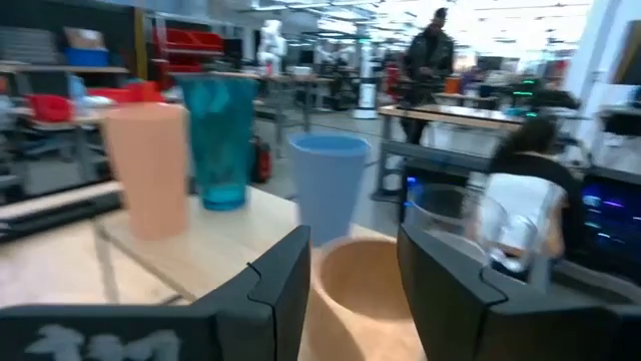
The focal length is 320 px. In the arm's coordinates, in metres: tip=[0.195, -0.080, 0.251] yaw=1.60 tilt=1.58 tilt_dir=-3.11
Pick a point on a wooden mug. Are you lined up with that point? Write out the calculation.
Wooden mug: pixel (351, 255)
Going straight down, the gripper lands: below the image
Error right in the image ≈ 0.013 m
Error up in the image ≈ 0.094 m
Image right, in the arm's axes = (cos(yaw), sin(yaw)) = (cos(1.60), sin(1.60)) = (-0.029, 1.000)
Image up, in the arm's axes = (-sin(yaw), cos(yaw)) = (-1.000, -0.029)
Move = error right × image right + error up × image up = 0.013 × (-0.029, 1.000) + 0.094 × (-1.000, -0.029) = (-0.094, 0.010) m
Target = tip + move = (0.195, -0.080) + (-0.094, 0.010) = (0.101, -0.070) m
Length of the move = √((-0.094)² + 0.010²) = 0.095 m
Lined up (within 0.02 m)? 0.095 ≥ 0.02, so no
